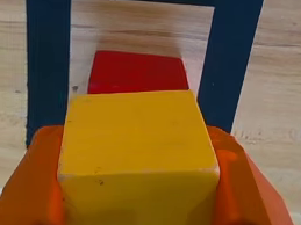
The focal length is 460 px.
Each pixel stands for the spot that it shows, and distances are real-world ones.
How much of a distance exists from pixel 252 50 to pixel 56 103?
0.313 feet

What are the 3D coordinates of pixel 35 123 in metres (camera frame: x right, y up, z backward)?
(-0.058, -0.006, -0.225)

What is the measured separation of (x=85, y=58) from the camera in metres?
0.21

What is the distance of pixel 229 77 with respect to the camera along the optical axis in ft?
0.71

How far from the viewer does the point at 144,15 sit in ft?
0.66

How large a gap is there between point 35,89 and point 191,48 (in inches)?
3.00

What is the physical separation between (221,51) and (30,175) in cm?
12.2

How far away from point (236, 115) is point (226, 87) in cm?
1.6

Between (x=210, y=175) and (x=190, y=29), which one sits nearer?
(x=210, y=175)

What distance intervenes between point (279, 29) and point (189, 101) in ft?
0.30

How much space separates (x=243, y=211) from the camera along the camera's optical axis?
4.08 inches

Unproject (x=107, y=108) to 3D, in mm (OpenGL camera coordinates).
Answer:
(-13, 1, -133)

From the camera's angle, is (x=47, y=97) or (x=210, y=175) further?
(x=47, y=97)

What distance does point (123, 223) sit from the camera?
120mm

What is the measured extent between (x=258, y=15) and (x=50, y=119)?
109mm

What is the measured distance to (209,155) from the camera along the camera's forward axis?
117mm

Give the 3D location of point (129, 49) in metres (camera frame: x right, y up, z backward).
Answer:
(-0.010, 0.029, -0.208)

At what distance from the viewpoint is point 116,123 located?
127mm

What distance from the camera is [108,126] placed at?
12.6cm

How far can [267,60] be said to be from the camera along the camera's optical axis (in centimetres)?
21.3
